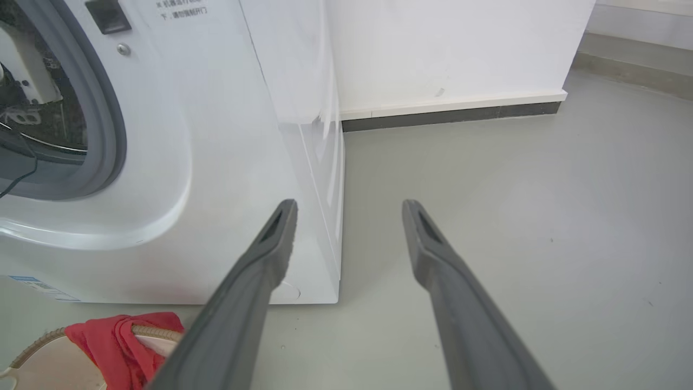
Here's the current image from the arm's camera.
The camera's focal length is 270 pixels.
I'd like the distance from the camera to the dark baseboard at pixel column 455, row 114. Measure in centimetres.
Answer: 83.9
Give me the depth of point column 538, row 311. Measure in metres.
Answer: 0.448
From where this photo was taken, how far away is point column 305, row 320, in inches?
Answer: 19.2
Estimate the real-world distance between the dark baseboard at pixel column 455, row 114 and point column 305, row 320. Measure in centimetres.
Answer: 73.1
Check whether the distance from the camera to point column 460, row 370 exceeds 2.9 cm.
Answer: Yes
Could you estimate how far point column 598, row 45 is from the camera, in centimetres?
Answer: 98.9
